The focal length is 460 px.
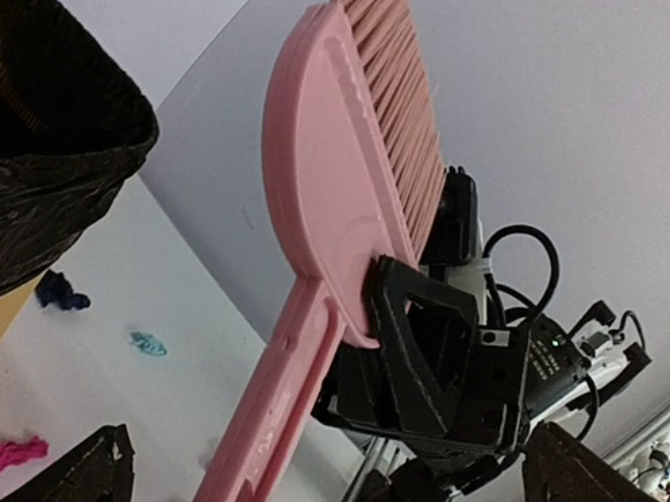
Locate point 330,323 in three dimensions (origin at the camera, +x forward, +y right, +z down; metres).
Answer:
(0.127, -0.001, 0.020)

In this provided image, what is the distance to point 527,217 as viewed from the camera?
67.1 cm

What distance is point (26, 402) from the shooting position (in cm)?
37.0

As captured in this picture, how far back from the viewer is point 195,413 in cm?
54.4

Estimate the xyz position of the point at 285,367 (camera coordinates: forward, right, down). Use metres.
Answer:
(0.105, -0.011, 0.027)

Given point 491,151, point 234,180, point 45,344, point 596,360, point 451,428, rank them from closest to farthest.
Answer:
point 451,428 → point 596,360 → point 45,344 → point 491,151 → point 234,180

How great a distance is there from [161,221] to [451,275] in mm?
674

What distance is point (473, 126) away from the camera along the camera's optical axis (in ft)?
2.230

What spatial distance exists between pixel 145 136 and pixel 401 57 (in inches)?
8.54

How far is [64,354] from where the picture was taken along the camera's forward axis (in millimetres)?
449

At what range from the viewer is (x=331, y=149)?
0.118m

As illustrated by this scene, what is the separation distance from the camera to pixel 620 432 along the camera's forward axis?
0.649 meters

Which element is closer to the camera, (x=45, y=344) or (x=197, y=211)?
(x=45, y=344)

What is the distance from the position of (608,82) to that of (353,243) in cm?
68.0

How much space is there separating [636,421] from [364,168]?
78.3cm

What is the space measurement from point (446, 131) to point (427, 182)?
54.0cm

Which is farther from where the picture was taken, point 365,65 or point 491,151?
point 491,151

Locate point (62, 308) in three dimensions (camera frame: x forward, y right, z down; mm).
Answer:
(484, -326, 73)

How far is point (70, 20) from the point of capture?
0.316 m

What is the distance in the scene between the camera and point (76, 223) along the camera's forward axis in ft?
0.864

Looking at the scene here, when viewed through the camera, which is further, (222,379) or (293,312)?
(222,379)

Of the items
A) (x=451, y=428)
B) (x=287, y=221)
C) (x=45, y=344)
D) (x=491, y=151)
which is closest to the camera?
(x=287, y=221)

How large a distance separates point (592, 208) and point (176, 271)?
26.52 inches
